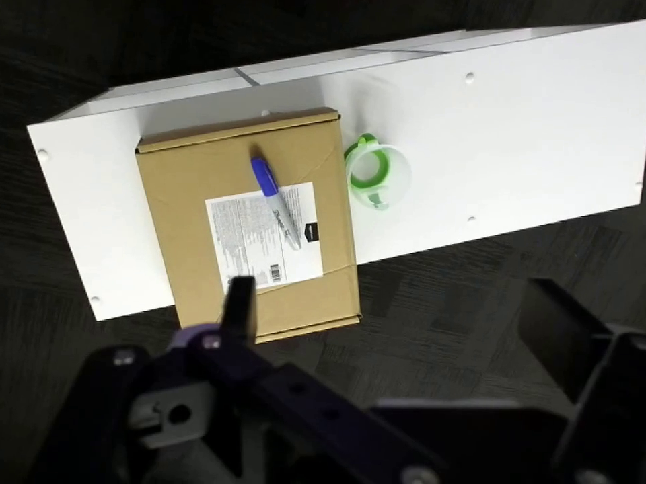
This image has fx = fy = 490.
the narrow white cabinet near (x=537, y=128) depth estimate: 30 inches
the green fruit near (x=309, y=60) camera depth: not in this picture
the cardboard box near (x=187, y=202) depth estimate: 24 inches
